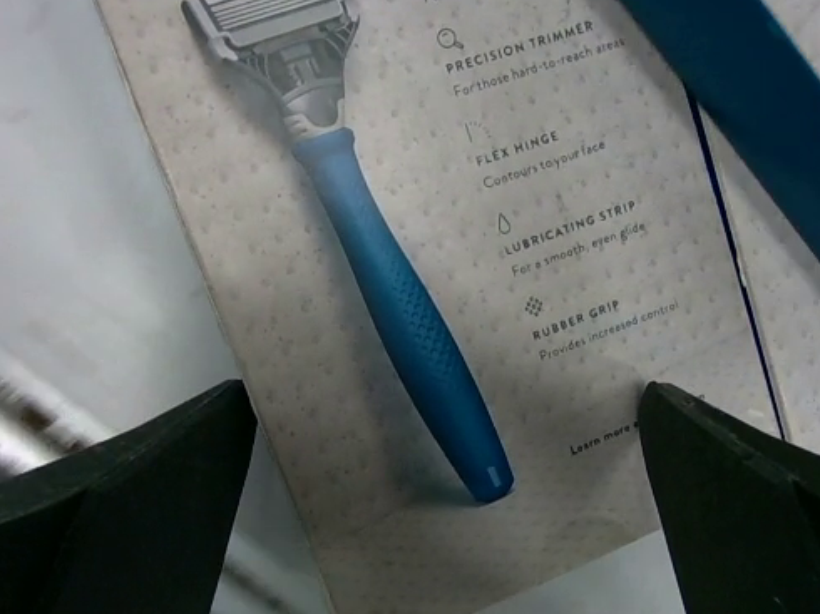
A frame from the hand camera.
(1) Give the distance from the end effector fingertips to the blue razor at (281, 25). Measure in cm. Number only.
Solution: 8.1
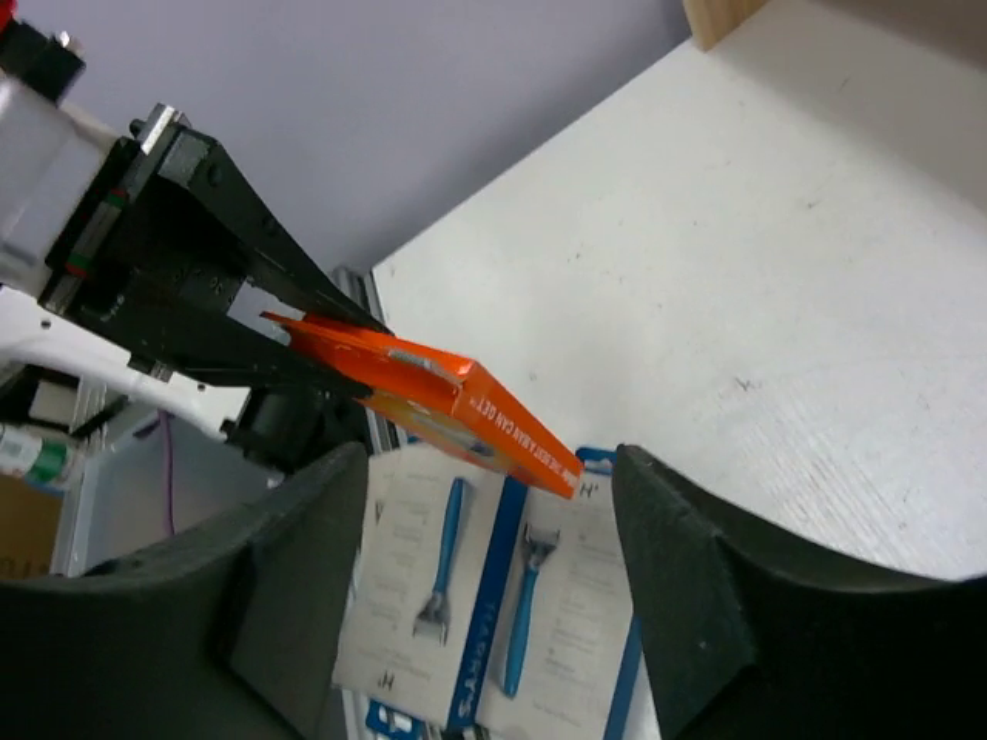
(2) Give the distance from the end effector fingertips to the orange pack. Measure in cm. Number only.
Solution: 9.4
